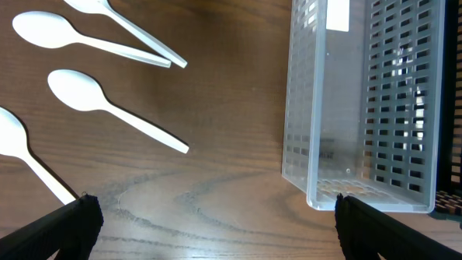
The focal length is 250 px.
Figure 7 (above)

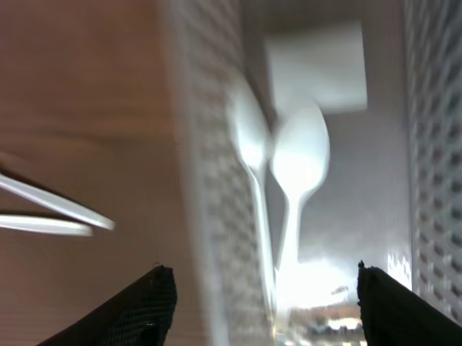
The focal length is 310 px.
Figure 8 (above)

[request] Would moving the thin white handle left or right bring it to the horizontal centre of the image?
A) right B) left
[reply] A)
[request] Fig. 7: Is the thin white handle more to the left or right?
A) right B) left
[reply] B)
